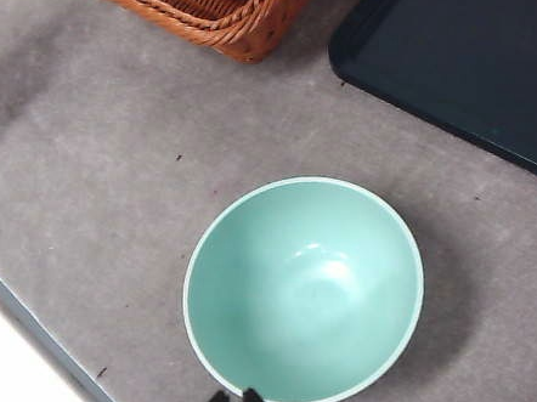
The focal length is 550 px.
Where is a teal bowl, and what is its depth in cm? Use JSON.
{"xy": [303, 289], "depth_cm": 32.5}
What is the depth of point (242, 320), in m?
0.316
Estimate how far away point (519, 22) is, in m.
0.331
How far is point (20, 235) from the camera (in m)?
0.419
